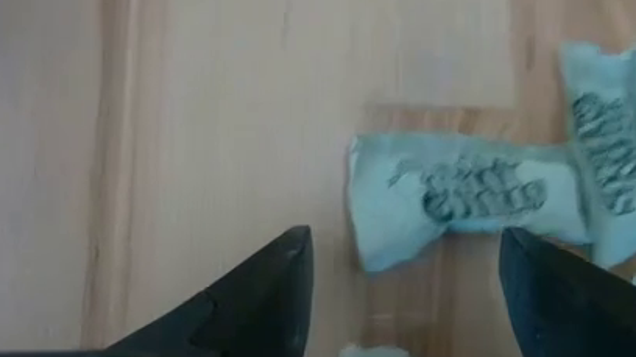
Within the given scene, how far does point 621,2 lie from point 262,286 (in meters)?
0.12

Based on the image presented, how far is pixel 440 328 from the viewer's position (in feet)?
0.38

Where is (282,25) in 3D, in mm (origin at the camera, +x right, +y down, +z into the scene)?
(-8, -37, 123)

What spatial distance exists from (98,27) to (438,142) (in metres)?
0.08

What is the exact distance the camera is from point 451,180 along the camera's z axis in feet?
0.38

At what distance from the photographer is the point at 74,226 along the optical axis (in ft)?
0.37

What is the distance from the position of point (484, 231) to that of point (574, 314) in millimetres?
40

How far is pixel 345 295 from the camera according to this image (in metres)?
0.11

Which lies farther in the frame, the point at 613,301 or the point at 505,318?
the point at 505,318

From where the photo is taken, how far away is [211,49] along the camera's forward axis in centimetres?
12.1

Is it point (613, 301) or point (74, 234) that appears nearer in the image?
point (613, 301)

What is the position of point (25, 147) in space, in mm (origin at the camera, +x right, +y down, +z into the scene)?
(-63, -7, 115)

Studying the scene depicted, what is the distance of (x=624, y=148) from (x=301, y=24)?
3.38 inches

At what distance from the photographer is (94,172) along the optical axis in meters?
0.12

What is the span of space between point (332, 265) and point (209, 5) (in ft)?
0.23

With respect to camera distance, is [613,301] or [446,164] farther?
[446,164]

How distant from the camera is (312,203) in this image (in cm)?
11.7

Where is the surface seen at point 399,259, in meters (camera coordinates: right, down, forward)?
(0.018, 0.018, 0.110)

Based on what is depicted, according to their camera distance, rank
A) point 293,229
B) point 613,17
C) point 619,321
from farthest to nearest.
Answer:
point 613,17 > point 293,229 > point 619,321

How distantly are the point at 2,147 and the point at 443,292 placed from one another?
0.10 metres

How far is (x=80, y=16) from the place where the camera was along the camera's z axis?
0.394 ft

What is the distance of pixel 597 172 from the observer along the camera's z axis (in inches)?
4.68

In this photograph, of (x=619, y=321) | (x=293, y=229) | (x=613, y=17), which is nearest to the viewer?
(x=619, y=321)
